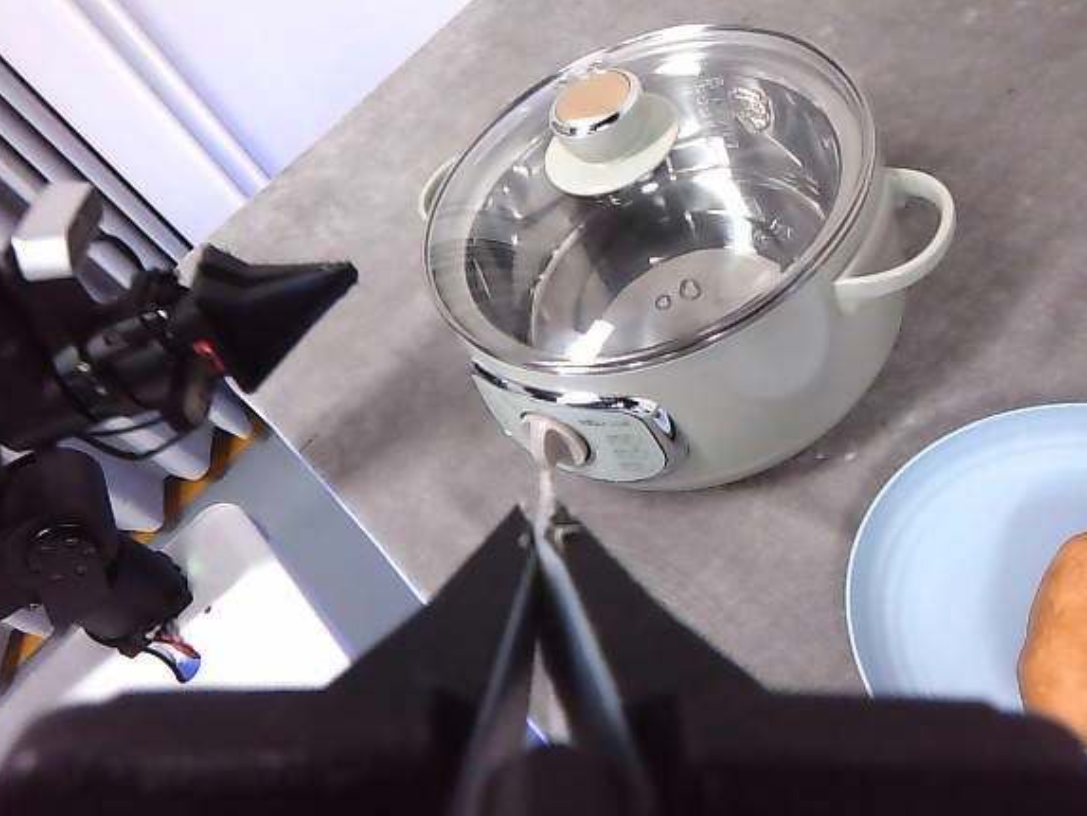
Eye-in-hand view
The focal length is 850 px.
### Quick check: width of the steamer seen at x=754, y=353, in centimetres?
24.4 centimetres

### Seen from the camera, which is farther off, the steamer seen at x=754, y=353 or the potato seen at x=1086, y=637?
The steamer

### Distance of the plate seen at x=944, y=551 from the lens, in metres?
0.405 metres

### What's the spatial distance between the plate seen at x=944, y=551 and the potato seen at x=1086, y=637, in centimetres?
8.9 centimetres

